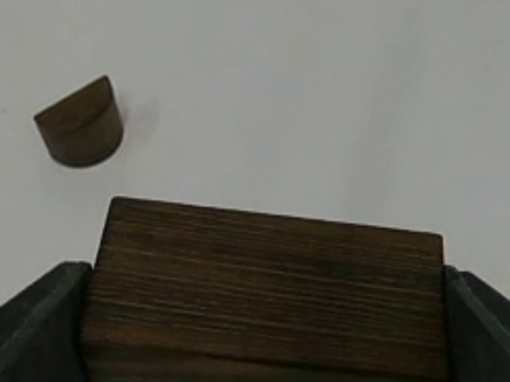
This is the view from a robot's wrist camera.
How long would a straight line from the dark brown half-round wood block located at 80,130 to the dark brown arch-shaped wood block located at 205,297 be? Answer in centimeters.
about 21.4 centimeters
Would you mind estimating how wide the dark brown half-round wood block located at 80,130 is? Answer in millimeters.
about 34 millimeters
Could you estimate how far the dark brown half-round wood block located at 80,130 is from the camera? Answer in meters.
about 0.332 meters
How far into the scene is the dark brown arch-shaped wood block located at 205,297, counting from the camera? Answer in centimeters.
about 13.2 centimeters
